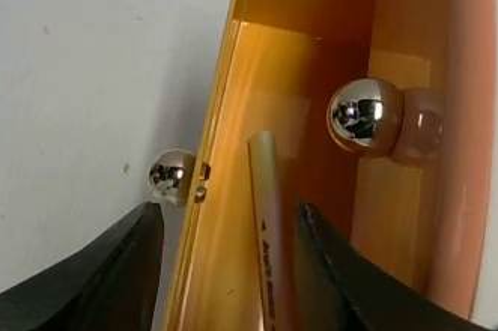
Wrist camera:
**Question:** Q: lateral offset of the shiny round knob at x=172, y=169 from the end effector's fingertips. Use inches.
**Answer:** About 1.0 in to the left, I think.

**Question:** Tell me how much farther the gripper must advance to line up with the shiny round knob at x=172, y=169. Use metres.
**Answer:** About 0.058 m, forward only.

